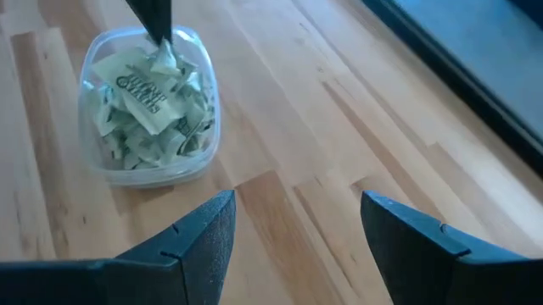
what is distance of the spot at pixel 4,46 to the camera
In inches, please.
10.6 inches from the camera.

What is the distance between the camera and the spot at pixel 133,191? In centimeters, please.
Approximately 21.8 centimeters.

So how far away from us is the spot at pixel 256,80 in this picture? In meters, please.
About 0.290 meters.

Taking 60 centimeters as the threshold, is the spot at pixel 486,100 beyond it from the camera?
no

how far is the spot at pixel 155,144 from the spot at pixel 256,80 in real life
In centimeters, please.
Looks like 13.7 centimeters.

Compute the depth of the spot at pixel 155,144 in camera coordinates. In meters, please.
Around 0.192 meters.

